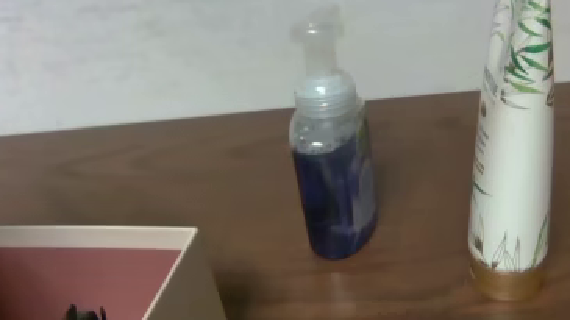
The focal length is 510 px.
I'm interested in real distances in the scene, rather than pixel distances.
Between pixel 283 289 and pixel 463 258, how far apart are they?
0.128 meters

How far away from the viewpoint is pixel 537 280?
298mm

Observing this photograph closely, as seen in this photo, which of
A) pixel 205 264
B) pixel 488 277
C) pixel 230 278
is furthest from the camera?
pixel 230 278

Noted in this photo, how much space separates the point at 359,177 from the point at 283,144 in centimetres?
20.0

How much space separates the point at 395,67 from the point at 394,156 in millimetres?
136

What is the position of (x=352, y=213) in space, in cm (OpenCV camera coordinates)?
(4.8, 3.7, 35.3)

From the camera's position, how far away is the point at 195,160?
545 mm

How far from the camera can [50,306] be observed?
32.1 centimetres

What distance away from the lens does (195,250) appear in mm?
268

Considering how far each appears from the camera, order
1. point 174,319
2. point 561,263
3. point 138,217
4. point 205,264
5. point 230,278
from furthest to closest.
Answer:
1. point 138,217
2. point 230,278
3. point 561,263
4. point 205,264
5. point 174,319

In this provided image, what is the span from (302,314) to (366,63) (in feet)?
1.080

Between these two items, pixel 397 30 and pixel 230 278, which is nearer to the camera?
pixel 230 278

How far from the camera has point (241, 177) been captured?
0.497 meters

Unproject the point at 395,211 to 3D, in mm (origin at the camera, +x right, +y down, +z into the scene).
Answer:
(91, 42, 406)

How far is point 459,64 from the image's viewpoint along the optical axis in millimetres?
557

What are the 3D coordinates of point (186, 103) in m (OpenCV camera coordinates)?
(-0.113, -0.066, 0.620)

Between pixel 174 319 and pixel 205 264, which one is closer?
pixel 174 319

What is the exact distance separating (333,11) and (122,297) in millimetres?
369

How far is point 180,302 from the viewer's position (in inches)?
9.91

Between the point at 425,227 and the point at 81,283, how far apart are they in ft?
0.781

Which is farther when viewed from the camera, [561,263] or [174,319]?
[561,263]

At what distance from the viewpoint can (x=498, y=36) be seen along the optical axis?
250 mm

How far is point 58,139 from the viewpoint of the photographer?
0.646 meters
